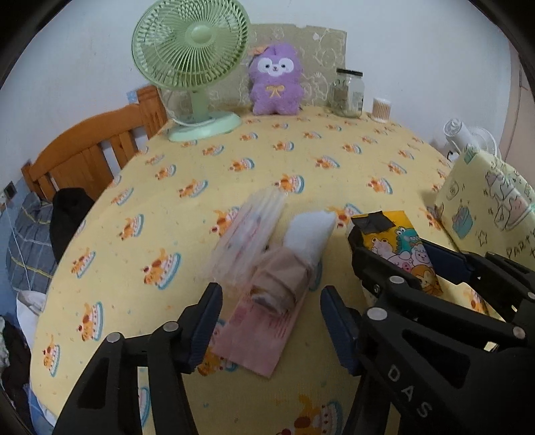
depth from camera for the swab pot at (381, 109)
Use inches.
Roughly 17.1 in.
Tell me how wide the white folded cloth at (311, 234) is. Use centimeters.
Roughly 3.2 cm.
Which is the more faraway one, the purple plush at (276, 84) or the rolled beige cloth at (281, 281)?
The purple plush.
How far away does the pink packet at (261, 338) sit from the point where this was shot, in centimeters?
Roughly 11.2 cm.
